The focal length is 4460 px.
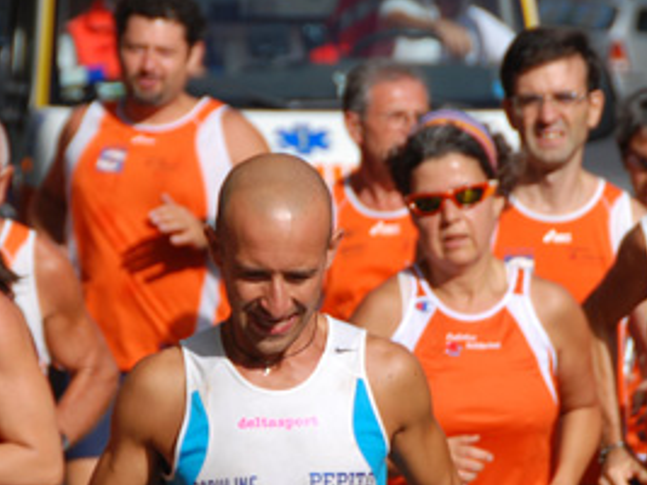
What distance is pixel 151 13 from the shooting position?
14802 mm

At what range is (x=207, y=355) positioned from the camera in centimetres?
879

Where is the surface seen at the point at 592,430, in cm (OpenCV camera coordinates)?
(68, 47, 1125)

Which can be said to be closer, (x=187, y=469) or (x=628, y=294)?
(x=187, y=469)

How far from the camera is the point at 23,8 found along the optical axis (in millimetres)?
20875

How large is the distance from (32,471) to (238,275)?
1.70 metres

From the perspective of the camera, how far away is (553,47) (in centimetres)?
1322

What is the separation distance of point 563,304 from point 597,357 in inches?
32.9

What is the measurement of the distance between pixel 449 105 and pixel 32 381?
9156 millimetres

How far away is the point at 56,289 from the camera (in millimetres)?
11879

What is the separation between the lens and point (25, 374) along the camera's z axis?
33.3 ft

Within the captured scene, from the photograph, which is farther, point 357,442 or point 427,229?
point 427,229

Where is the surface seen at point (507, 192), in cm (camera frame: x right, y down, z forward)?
(49, -13, 1193)

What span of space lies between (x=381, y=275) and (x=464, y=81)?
544 cm

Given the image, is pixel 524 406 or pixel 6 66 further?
pixel 6 66

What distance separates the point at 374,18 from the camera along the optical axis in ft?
65.0

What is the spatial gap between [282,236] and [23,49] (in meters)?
12.3

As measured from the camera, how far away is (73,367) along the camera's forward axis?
11876 mm

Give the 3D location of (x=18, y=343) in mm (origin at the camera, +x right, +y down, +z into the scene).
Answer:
(-698, 230, 10182)

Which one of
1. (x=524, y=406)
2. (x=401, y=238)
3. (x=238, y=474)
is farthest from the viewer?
(x=401, y=238)

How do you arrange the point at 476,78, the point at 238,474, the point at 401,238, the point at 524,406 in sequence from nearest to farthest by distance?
the point at 238,474
the point at 524,406
the point at 401,238
the point at 476,78

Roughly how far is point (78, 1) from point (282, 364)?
10.9 meters

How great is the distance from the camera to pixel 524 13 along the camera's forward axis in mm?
19682
